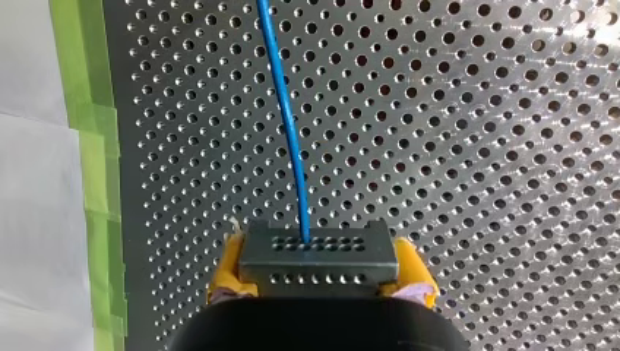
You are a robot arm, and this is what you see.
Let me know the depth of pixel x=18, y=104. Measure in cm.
41.4 centimetres
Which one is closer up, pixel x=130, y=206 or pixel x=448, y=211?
Pixel x=448, y=211
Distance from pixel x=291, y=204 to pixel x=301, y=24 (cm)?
15.0 centimetres
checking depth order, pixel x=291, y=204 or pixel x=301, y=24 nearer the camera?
Pixel x=301, y=24
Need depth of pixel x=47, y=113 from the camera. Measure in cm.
41.1 centimetres
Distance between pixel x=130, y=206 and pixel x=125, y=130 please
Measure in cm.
7.7 centimetres
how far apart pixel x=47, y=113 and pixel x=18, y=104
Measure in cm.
3.2 centimetres
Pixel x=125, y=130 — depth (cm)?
39.9 centimetres
